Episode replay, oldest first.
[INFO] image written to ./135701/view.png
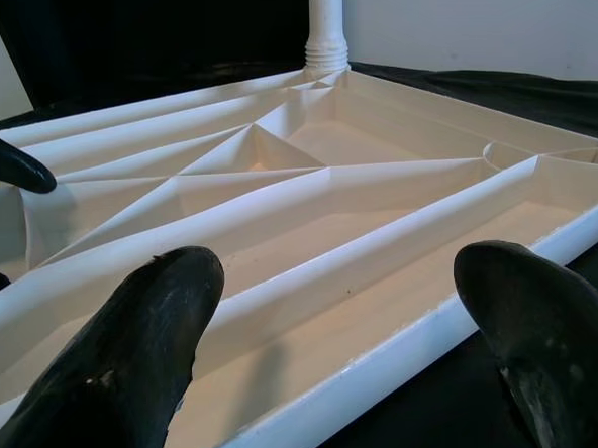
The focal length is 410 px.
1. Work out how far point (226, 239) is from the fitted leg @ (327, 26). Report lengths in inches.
11.3 inches
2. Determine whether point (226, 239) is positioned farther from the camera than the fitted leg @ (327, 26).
no
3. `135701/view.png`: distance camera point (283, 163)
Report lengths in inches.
11.1 inches, roughly.
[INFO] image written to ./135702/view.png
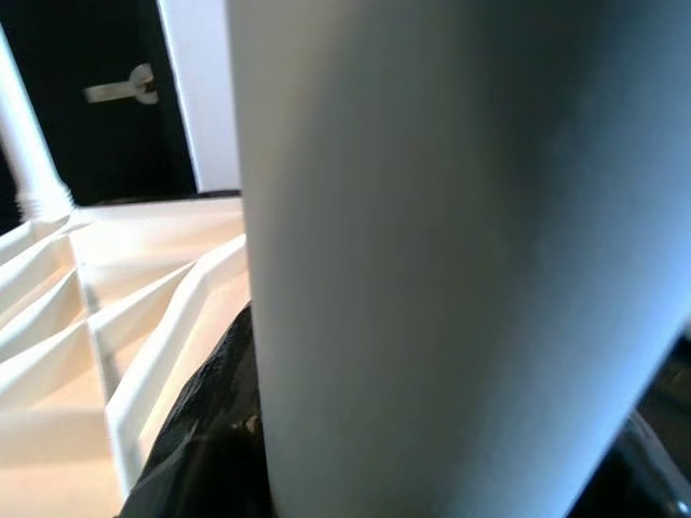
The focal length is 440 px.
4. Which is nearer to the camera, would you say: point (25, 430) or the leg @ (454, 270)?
Should be the leg @ (454, 270).
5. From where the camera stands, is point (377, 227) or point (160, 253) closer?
That's point (377, 227).
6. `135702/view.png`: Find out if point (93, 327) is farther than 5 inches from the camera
yes
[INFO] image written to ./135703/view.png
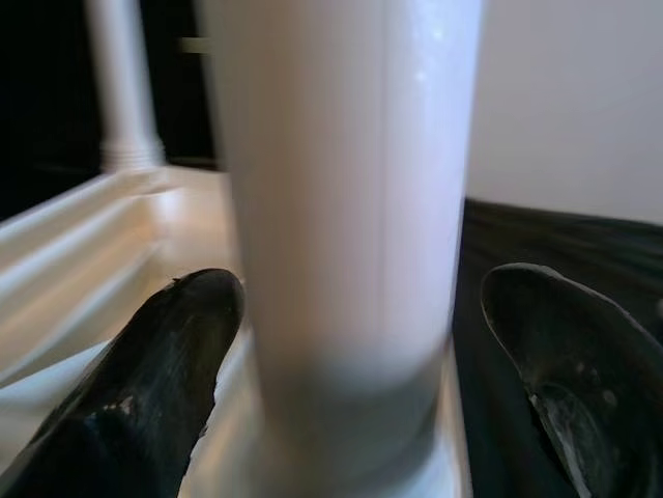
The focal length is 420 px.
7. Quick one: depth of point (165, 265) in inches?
It's 13.9 inches away.
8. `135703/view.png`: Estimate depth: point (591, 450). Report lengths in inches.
Depth: 2.5 inches.
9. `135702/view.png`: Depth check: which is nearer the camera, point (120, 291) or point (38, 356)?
Point (38, 356) is closer.
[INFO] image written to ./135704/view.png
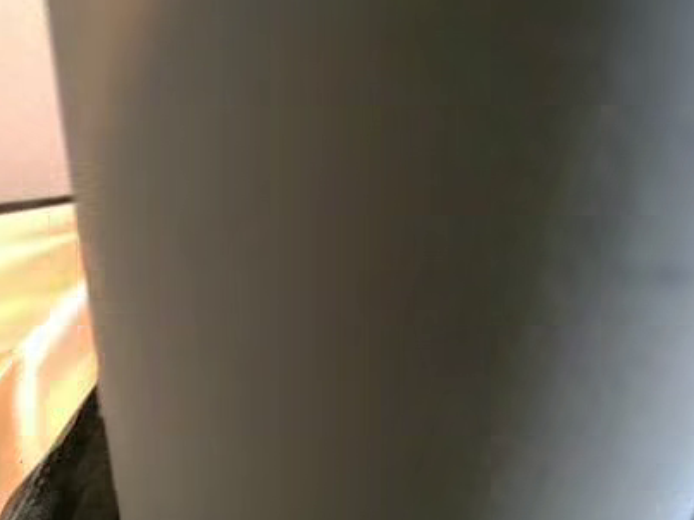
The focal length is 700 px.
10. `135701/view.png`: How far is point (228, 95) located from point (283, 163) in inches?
That's roughly 6.0 inches.
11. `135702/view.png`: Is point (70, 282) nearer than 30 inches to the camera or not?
yes
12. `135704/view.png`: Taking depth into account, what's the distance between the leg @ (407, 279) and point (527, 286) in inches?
Roughly 0.3 inches in a straight line.
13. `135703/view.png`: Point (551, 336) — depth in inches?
Point (551, 336) sits about 2.9 inches away.
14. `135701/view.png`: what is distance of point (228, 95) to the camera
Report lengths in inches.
Estimated at 15.6 inches.
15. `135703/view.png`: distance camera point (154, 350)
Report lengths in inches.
About 2.6 inches.
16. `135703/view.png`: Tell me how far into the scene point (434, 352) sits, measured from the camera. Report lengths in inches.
Looks like 2.8 inches.
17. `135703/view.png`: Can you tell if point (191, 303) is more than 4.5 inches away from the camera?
no
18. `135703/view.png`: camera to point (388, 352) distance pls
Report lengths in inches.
It's 2.6 inches away.
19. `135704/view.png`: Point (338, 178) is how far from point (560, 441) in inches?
1.0 inches or so.
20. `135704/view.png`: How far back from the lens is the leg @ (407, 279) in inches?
Somewhere near 1.8 inches.
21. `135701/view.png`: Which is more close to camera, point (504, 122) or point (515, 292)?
Point (515, 292) is in front.
